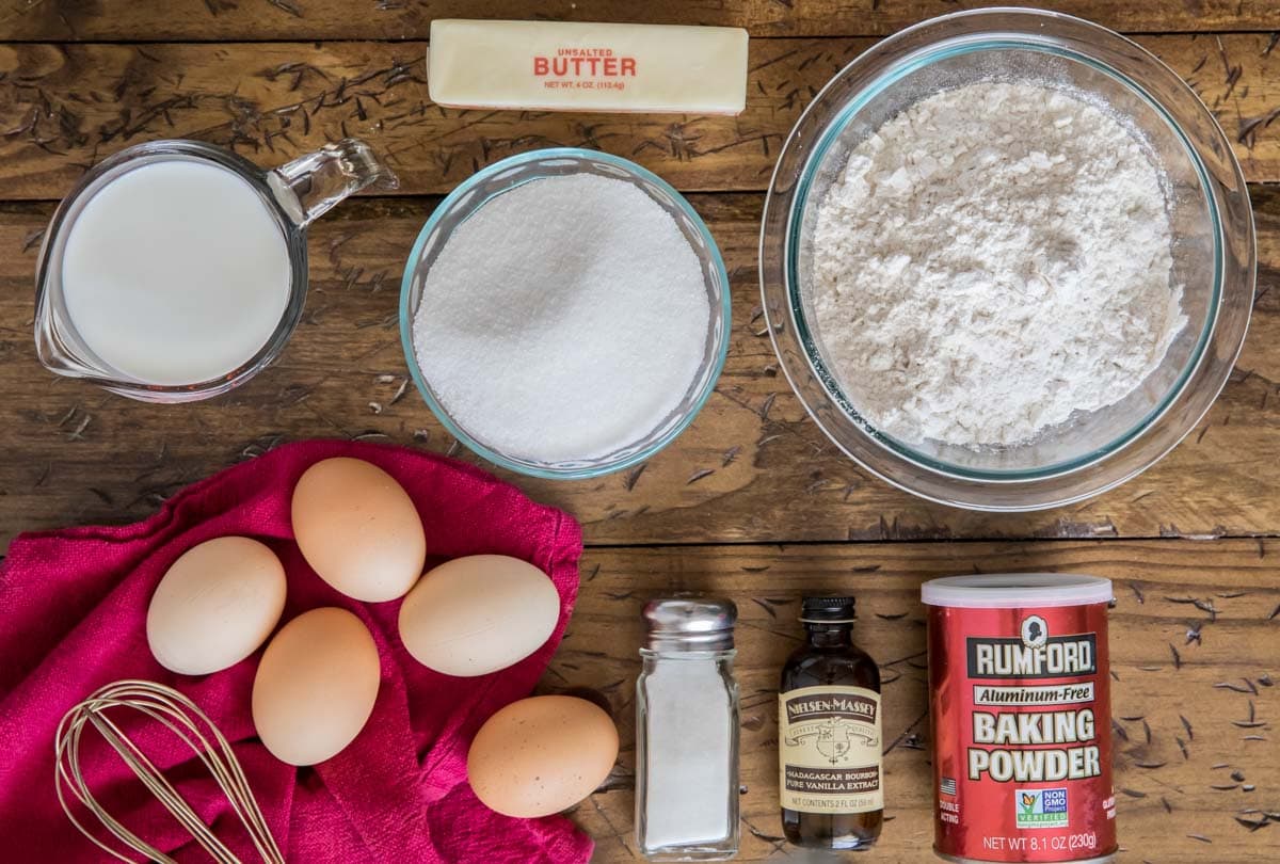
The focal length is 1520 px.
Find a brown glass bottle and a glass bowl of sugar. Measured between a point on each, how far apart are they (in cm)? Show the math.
Brown glass bottle: pixel (830, 735), depth ≈ 56.8 cm
Glass bowl of sugar: pixel (565, 313), depth ≈ 54.5 cm
Gap in the image plane ≈ 18.4 cm
Depth gap = 56.8 - 54.5 = 2.3 cm
Total distance = √(gap in the image plane² + depth gap²) = √(18.4² + 2.3²) = 18.5 cm
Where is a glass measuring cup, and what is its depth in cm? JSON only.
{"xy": [281, 207], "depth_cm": 55.5}
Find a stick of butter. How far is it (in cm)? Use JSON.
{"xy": [588, 65], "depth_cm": 57.3}
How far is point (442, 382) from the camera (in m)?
0.56
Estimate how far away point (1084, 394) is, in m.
0.55
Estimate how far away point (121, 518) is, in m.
0.60
